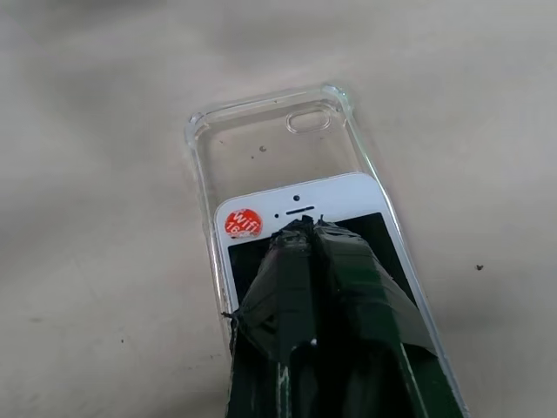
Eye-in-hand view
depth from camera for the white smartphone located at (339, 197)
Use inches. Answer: Approx. 4.3 inches
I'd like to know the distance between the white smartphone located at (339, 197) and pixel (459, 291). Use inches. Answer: Approx. 1.8 inches
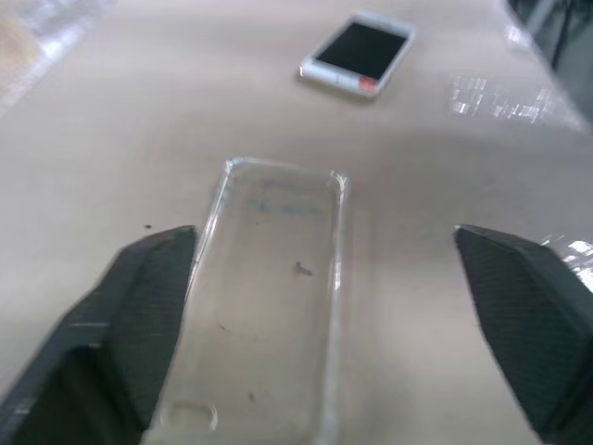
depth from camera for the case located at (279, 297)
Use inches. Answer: Approx. 5.6 inches
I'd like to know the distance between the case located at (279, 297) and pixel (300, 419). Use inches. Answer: Approx. 1.7 inches
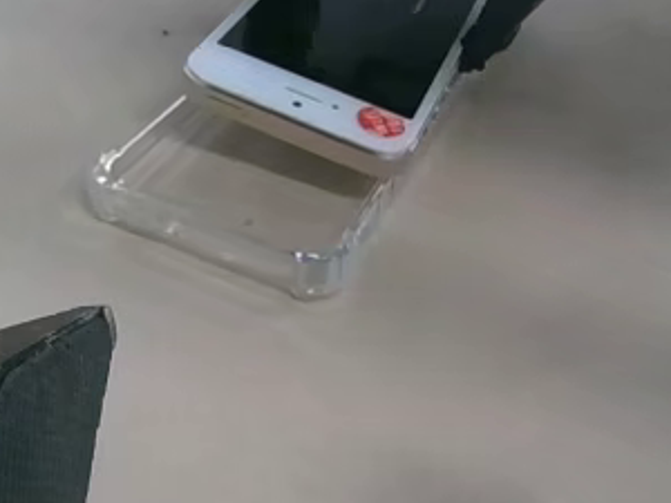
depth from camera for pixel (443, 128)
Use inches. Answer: Approx. 8.7 inches
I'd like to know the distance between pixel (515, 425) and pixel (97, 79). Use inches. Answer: Approx. 5.2 inches
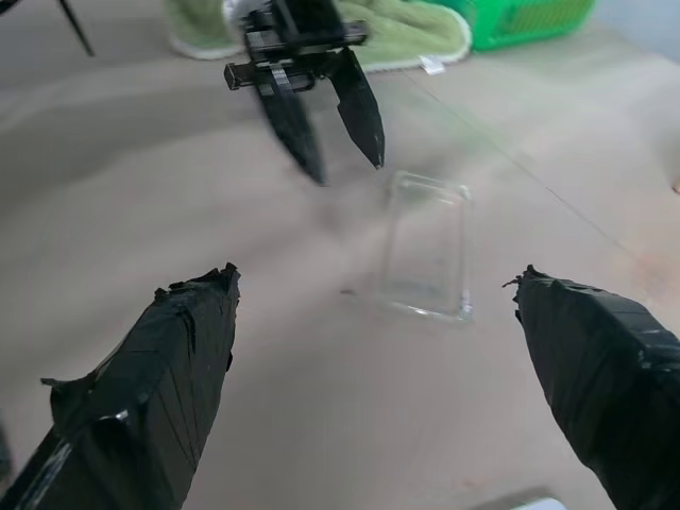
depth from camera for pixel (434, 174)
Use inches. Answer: Approx. 12.9 inches
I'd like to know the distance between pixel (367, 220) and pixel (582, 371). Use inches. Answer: Approx. 8.7 inches
